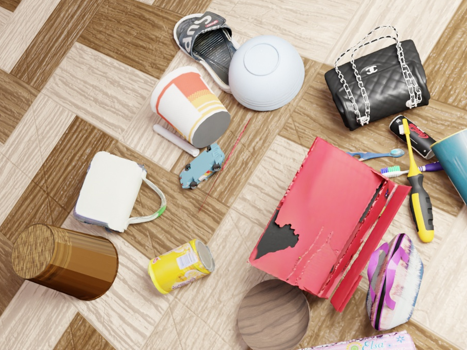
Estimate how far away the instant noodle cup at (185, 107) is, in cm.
93.1
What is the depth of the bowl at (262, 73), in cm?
89.5
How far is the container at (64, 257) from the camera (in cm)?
89.6
